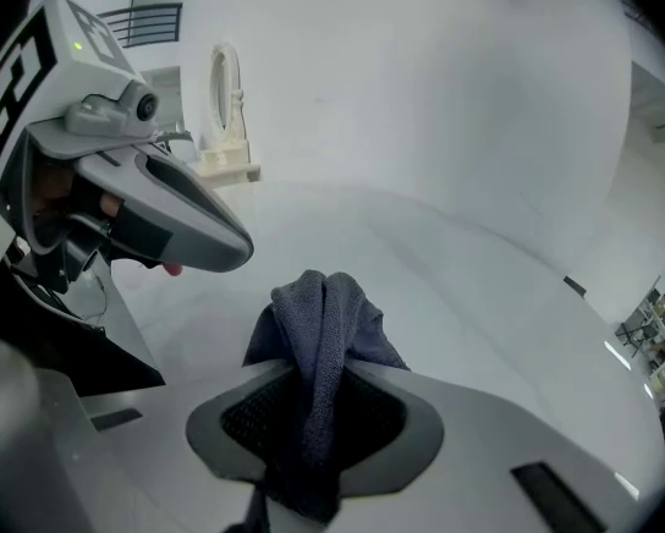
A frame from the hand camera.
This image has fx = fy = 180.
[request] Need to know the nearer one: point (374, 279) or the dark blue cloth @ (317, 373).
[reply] I'd say the dark blue cloth @ (317, 373).
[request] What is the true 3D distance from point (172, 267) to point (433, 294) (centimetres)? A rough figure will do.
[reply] About 24cm.
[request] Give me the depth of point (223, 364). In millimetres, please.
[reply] Maybe 112mm.
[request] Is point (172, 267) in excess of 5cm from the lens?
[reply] yep
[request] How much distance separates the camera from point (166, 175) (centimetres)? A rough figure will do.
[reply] 9cm from the camera.
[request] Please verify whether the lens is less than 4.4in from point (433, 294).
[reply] nope
